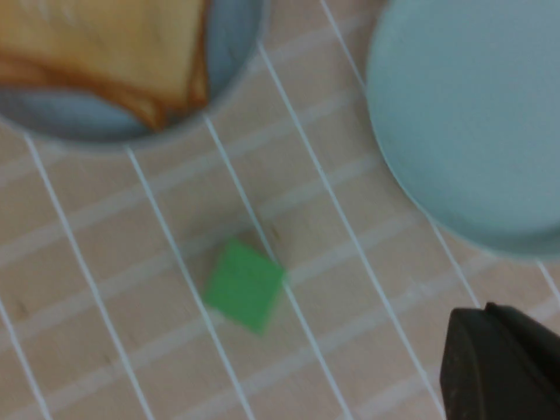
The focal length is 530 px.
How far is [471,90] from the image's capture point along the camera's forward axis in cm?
32.7

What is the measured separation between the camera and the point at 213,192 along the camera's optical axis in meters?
0.31

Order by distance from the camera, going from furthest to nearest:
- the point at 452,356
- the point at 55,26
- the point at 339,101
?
the point at 339,101
the point at 55,26
the point at 452,356

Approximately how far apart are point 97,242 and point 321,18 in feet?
0.63

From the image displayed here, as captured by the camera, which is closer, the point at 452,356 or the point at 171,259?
the point at 452,356

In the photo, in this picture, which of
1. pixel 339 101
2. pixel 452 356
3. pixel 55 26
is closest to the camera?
pixel 452 356

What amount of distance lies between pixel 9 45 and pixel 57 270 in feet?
0.40

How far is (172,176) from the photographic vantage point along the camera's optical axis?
0.31 metres

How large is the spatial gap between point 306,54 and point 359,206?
100mm

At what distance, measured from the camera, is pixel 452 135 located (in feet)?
1.05

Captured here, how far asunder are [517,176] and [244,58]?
0.584 ft

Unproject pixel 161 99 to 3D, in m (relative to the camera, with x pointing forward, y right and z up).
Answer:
(0.281, -0.063, 0.059)

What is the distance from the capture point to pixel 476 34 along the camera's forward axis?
0.33 m

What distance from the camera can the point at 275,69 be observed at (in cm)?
32.3

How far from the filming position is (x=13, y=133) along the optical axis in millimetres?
307

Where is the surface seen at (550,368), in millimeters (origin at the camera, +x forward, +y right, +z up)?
(92, 47, -28)

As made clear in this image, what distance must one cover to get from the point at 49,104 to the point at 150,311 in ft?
0.43

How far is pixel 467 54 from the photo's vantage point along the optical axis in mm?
331

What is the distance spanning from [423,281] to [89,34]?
0.23 meters

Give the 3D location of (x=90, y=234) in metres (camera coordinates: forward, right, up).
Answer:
(0.300, -0.108, -0.014)

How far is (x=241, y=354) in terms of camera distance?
0.29m

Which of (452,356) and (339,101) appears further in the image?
(339,101)
